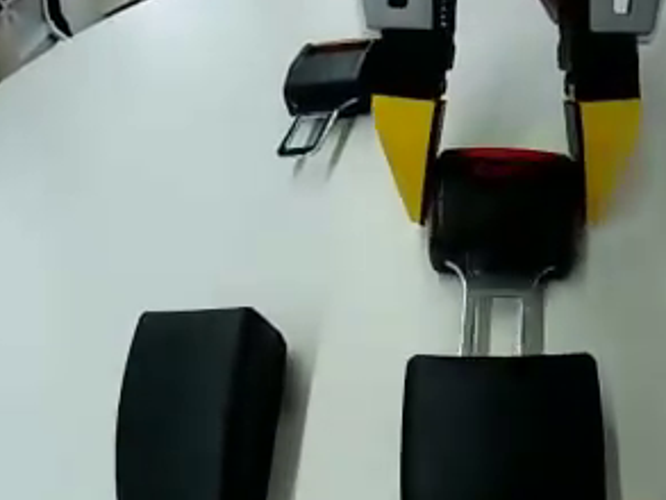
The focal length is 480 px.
(1) Camera-to-surface at <346, 273> range?
1: 0.179 m 2: 0.597 m 3: 0.327 m
Solution: 1: 0.179 m
(2) Camera-to-surface at <339, 460> range?
1: 0.074 m 2: 0.137 m
Solution: 2: 0.137 m
(3) Camera-to-surface at <280, 185> range?
1: 0.113 m 2: 0.224 m
Solution: 2: 0.224 m
(4) Camera-to-surface at <537, 14> range?
1: 0.280 m 2: 0.432 m 3: 0.182 m 4: 0.666 m
Solution: 1: 0.280 m
(5) Camera-to-surface at <176, 1> range?
1: 0.334 m 2: 0.537 m 3: 0.207 m 4: 0.129 m
Solution: 2: 0.537 m
